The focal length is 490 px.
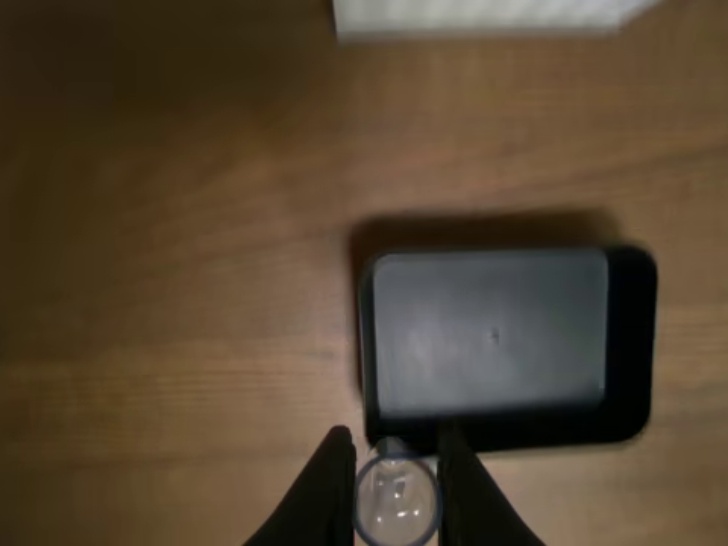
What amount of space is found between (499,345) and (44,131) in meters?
0.319

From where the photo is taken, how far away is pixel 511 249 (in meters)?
0.324

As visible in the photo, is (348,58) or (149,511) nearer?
(348,58)

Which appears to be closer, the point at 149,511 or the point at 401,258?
the point at 401,258

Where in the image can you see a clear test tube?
(398, 508)

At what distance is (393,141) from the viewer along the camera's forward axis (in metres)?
0.319

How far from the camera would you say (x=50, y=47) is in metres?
0.305

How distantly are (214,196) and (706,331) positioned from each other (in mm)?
355

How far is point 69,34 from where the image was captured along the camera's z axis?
0.304 metres

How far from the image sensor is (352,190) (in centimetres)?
32.2

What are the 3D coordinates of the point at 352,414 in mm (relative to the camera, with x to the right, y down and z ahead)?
(-7, 98, 339)

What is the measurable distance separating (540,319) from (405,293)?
0.313 feet

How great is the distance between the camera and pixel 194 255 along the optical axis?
0.325 metres

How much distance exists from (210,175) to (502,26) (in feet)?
0.692

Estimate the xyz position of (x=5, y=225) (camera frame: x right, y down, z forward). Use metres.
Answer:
(-0.223, -0.030, 0.318)

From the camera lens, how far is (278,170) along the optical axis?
32.0 centimetres

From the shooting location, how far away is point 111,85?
30.9cm
